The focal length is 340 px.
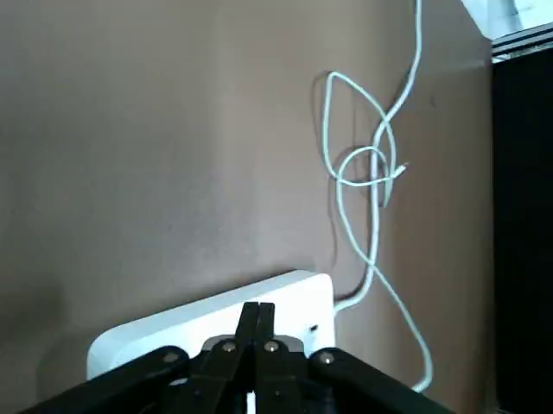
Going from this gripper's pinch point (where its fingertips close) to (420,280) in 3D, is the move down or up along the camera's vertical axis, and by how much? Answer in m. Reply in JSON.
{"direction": "down", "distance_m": 0.059}

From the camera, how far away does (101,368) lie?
0.15 metres

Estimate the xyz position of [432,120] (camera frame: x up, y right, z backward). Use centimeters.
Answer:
(16.0, 27.0, -58.2)

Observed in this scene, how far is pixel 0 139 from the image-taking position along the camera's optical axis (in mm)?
142

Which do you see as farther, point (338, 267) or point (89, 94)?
point (338, 267)

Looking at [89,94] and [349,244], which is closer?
[89,94]

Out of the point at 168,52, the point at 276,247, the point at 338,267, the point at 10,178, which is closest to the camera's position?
the point at 10,178

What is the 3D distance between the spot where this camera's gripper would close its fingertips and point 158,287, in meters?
0.07

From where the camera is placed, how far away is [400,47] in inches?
18.73

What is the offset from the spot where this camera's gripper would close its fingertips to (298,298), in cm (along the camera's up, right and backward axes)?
(-1.4, 2.3, -9.3)

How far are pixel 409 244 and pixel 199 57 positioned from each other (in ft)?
1.30

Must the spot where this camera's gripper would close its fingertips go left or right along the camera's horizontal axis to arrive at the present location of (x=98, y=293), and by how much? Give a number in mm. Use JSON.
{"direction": "left", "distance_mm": 84}

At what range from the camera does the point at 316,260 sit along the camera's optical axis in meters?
0.32

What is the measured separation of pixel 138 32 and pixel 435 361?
65.3 cm

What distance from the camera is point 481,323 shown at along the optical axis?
2.904ft

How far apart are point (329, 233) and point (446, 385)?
20.12 inches

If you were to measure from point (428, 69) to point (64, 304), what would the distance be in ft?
2.02

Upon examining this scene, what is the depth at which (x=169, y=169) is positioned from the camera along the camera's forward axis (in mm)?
203

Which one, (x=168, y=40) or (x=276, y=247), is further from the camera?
(x=276, y=247)

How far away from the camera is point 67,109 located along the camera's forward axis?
161 mm

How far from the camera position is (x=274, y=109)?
274mm

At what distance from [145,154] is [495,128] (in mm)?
1121

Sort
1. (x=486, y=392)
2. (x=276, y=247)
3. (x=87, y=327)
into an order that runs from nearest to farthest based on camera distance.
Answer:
(x=87, y=327), (x=276, y=247), (x=486, y=392)

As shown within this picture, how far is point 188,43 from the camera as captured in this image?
0.699 ft

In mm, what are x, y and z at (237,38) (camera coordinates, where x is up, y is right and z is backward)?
(127, -30, -243)

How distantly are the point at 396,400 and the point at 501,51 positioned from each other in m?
1.27

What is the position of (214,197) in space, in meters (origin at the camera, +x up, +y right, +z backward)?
(0.009, -0.043, -0.228)
